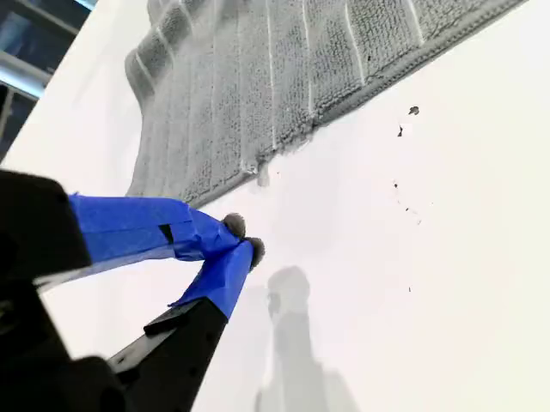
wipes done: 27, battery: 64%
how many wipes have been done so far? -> 27 wipes
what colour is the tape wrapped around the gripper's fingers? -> the tape is bright blue.
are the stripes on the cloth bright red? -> no, they're a pale, whitish colour
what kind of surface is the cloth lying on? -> it's lying on a plain white surface with a few dark marks on it.
How much more distant from the viewpoint is the towel at column 259, row 77 than point column 492, row 347? -> 4.6 in
